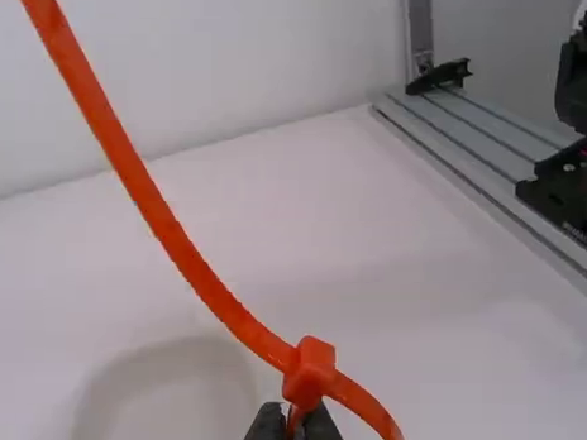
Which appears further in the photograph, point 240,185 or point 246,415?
point 240,185

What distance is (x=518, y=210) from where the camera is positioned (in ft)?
1.581

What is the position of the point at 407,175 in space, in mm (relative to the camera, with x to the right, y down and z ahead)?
(146, -57, 637)

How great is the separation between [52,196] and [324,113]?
485mm

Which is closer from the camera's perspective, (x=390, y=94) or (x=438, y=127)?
(x=438, y=127)

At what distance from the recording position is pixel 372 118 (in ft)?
2.745

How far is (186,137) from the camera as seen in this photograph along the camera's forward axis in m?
0.874

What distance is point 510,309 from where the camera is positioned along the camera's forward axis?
0.403m

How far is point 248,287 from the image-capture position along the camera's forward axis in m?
0.494

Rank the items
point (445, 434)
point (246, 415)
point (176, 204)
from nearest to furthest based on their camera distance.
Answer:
point (445, 434), point (246, 415), point (176, 204)

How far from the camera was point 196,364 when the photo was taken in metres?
0.409

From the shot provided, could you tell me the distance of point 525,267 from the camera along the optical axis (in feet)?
1.454

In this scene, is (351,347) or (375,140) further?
(375,140)

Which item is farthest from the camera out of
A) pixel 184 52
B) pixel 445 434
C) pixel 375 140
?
pixel 184 52

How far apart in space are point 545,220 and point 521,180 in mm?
81

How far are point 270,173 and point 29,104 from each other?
0.416m

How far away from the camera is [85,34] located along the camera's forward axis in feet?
2.518

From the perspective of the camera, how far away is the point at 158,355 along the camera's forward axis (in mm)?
429

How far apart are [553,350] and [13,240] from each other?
0.674 meters

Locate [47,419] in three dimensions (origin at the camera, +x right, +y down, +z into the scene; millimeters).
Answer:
(-201, 162, 390)

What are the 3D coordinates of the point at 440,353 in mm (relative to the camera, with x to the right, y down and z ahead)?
(114, 103, 377)

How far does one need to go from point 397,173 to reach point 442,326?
286mm

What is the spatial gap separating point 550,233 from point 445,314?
12.3 cm
